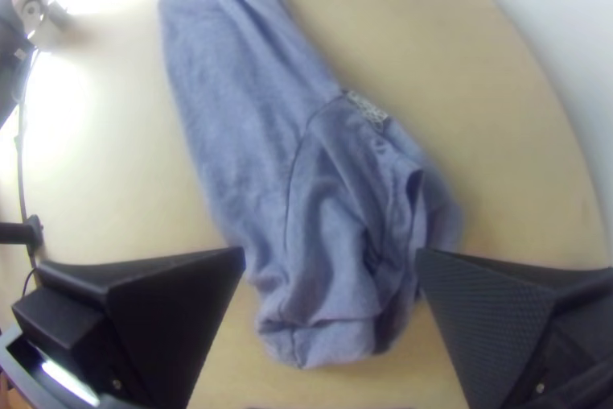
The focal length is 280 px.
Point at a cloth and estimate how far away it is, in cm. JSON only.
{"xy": [330, 203], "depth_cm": 19.2}
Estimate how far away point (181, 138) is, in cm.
23.3
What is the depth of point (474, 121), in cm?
26.2
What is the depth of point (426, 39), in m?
0.27
